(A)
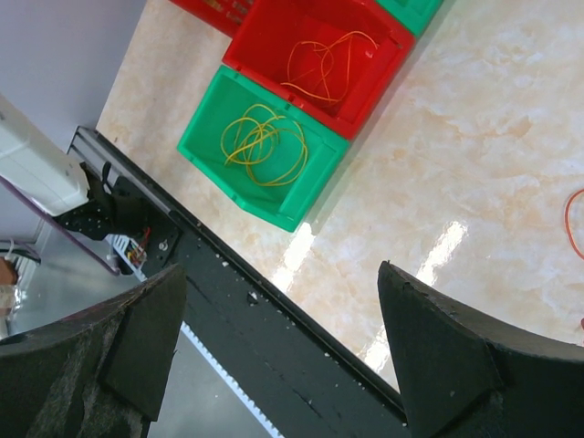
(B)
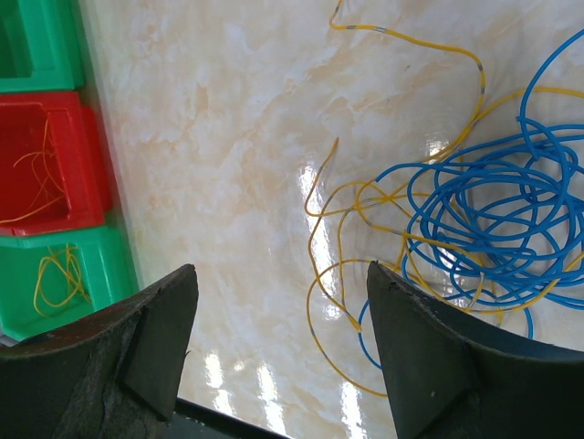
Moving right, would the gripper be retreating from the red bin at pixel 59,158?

Yes

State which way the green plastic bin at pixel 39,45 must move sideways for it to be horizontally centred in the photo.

Right

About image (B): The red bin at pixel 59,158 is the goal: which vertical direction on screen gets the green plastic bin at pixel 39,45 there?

Down

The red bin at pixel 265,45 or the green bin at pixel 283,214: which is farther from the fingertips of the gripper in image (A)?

The red bin

